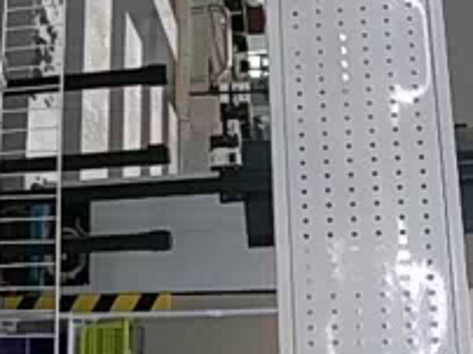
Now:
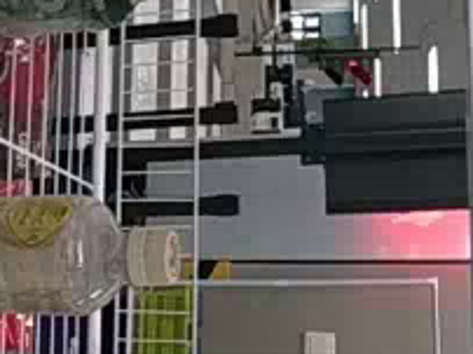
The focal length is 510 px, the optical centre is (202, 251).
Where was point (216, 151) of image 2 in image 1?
[149, 190]
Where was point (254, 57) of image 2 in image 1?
[209, 96]
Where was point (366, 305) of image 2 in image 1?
hidden
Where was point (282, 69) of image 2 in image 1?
[238, 106]
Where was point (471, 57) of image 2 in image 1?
[271, 125]
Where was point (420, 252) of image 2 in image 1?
hidden
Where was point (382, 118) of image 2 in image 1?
hidden
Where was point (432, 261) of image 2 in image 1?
hidden
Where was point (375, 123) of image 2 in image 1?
hidden
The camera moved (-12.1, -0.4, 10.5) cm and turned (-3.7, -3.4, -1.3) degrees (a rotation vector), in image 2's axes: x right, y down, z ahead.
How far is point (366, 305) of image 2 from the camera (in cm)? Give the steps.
In image 1: hidden, so can't triangulate
Depth by eye ~ 200.7 cm
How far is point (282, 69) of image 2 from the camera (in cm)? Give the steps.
In image 1: (238, 106)
Lens distortion: small
Corrected for the turn = (238, 106) rotated by (3.7, 3.4, 1.3) degrees = (273, 70)
Shift in x = 273 - 282 = -9 px, too small to triangulate
Depth by eye ~ 889.9 cm
